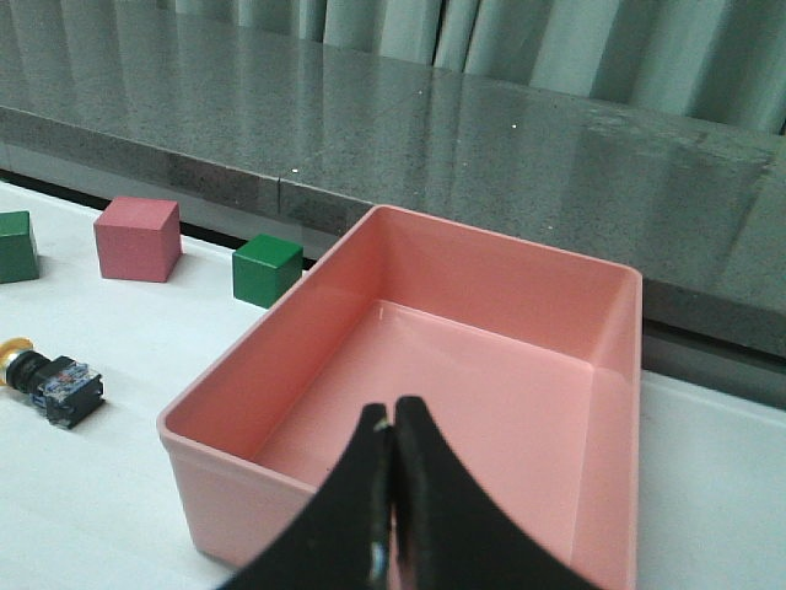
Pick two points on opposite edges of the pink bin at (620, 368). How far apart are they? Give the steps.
Physical size ≈ 25.7 cm
Opposite edges: (199, 379), (638, 406)
Apparent size = √((638 − 199)² + (406 − 379)²) = 440 px
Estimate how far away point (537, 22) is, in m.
1.092
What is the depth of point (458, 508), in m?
0.076
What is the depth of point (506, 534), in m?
0.070
